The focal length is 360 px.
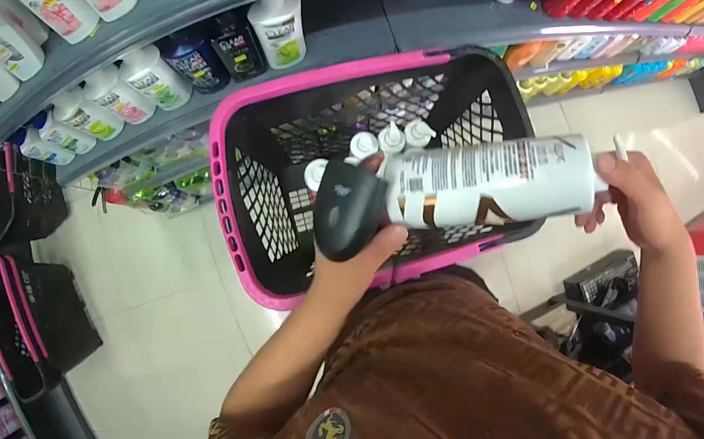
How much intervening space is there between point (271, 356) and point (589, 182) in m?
0.366

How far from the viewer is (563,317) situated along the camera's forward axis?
51.66 inches

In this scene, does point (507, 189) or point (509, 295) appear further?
point (509, 295)

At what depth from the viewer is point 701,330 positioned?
0.231m

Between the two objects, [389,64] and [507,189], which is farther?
[389,64]

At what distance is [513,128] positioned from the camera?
62.0 centimetres

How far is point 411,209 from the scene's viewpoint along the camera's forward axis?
0.318m

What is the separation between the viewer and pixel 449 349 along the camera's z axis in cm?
30.9

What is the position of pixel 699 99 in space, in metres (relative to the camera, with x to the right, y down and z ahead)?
(2.382, -0.846, 1.452)

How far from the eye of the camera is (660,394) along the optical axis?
219 millimetres

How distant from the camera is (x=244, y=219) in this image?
2.022ft

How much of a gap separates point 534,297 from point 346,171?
1530mm

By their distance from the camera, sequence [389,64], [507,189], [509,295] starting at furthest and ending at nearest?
[509,295] > [389,64] > [507,189]

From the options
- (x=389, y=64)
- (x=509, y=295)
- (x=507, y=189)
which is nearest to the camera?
(x=507, y=189)

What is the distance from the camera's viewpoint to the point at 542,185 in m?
0.260

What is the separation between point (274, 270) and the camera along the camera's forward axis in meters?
0.690

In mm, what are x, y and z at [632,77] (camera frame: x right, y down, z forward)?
(1389, -733, 1267)

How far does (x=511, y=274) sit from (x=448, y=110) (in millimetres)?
991

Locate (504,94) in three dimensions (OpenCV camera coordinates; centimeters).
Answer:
(28.9, -24.5, 60.9)

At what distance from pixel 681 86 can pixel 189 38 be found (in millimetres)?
2631

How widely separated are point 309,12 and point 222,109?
0.999ft

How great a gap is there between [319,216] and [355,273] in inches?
2.58
